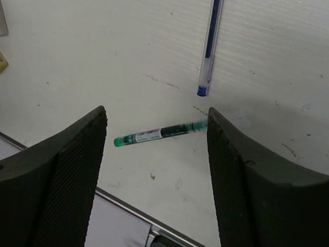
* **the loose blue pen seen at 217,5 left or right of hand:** right
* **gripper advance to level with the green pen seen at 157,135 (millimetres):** 61
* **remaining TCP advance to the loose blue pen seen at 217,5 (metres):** 0.11
